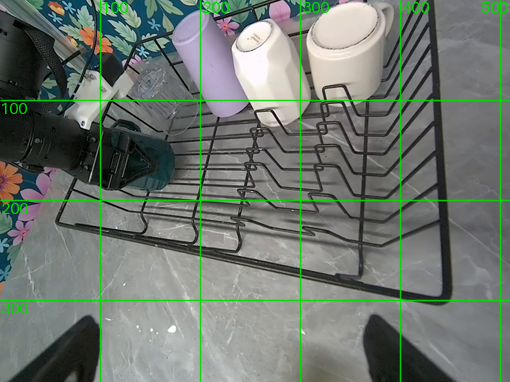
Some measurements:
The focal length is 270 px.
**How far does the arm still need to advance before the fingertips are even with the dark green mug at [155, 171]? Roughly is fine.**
roughly 29 cm

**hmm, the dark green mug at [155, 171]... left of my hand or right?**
left

